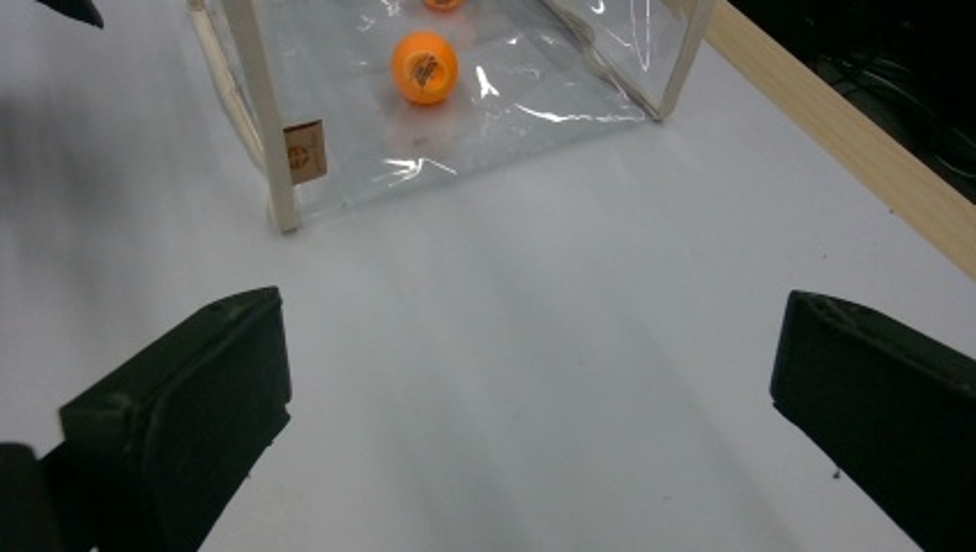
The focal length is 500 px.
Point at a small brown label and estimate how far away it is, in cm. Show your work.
Position in the image: (302, 134)
Endpoints: (287, 155), (324, 149)
Apparent span = √((324 - 287)² + (155 - 149)²) = 37 px
Real span ≈ 1.6 cm
Distance from the camera = focal length · real span / apparent span = 500 · 1.6 / 37 = 21.6 cm
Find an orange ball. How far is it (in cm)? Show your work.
Position in the image: (424, 58)
Endpoints: (424, 33), (424, 104)
Apparent span = 104 - 33 = 71 px
Real span ≈ 3.9 cm
Distance from the camera = focal length · real span / apparent span = 500 · 3.9 / 71 = 27.5 cm
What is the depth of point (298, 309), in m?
0.230
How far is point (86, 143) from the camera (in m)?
0.266
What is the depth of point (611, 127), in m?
0.319
